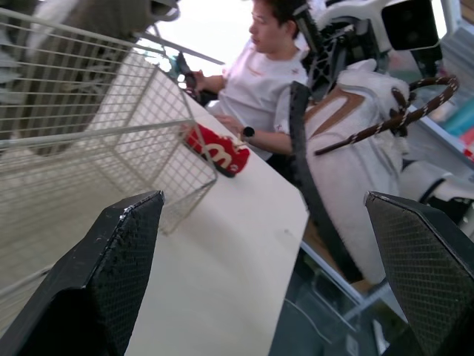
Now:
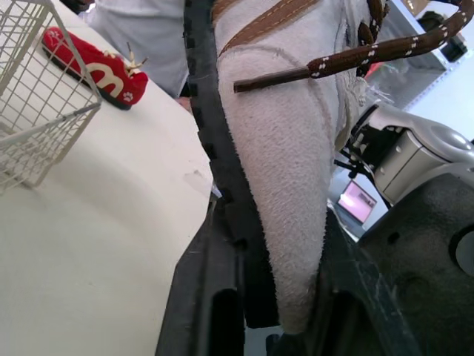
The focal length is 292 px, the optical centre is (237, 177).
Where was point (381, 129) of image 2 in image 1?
[447, 200]
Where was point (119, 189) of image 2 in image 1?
[224, 241]
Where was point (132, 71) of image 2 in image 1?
[238, 148]
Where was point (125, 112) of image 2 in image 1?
[231, 179]
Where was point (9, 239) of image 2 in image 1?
[156, 268]
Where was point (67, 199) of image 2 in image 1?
[190, 245]
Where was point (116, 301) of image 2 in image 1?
[217, 325]
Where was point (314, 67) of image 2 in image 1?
moved
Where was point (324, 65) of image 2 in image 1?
moved
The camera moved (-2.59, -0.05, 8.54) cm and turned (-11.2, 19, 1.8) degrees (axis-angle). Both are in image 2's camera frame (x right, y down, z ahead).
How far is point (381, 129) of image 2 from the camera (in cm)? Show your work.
Same point in image 1: (447, 200)
Lens distortion: small
With the camera's turn undone = (447, 200) rotated by (11.2, -19, -1.8) degrees = (325, 139)
Shift in x = 325 - 381 = -56 px
Pixels from centre = 325 - 237 = 88 px
Depth = (focal length * move right - pixels from centre * move ahead) / shift = (292 * (-2.59) - 88 * 8.54) / (-56) = (-756.28 - 751.52) / (-56) = -1507.8 / (-56) = 26.9 cm
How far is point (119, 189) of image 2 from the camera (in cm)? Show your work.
Same point in image 1: (224, 241)
Lens distortion: small
With the camera's turn undone = (224, 241) rotated by (11.2, -19, -1.8) degrees = (124, 187)
Shift in x = 124 - 119 = 5 px, too small to triangulate
Estimated depth ≈ 34.8 cm
